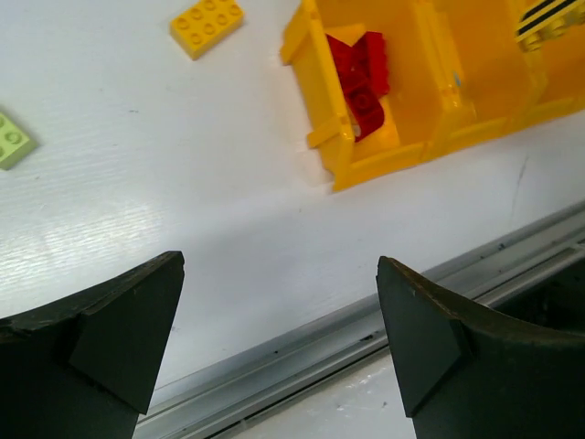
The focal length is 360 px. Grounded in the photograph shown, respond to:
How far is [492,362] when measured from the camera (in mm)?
63

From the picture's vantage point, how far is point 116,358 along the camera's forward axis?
0.095 m

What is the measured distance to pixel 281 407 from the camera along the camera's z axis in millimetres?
348

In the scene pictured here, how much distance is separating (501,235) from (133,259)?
42.8 cm

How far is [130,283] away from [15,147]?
0.790 ft

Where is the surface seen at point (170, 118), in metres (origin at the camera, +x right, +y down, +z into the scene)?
(-0.111, -0.095, 0.325)

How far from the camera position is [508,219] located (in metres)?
0.457

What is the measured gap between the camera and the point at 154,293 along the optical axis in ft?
0.398

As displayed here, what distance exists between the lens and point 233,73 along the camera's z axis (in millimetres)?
345

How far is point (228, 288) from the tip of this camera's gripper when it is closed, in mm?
199

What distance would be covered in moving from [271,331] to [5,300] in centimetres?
22.1

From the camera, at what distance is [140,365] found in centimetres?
11.0

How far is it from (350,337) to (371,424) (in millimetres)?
94

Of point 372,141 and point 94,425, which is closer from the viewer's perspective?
point 94,425

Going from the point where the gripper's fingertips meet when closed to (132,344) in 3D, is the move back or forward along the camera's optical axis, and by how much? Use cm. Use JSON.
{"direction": "back", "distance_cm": 4.4}

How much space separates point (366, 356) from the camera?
38.6cm

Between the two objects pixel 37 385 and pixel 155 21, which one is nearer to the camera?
pixel 37 385

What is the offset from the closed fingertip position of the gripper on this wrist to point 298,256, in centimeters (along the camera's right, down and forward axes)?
(1.2, 1.7, 21.1)

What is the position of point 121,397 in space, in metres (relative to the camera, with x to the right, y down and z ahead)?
(-0.047, 0.048, 0.098)

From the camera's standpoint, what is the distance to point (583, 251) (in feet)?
1.638

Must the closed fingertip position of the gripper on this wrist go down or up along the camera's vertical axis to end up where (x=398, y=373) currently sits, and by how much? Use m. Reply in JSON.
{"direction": "down", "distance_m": 0.034}

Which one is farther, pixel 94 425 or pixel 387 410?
pixel 387 410

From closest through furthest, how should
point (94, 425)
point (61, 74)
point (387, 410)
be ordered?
point (94, 425), point (61, 74), point (387, 410)

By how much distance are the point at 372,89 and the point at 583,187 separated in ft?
1.266

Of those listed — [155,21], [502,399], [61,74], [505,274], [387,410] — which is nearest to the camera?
[502,399]

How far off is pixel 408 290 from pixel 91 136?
11.74 inches

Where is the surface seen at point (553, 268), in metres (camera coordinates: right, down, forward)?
(0.352, 0.062, 0.478)
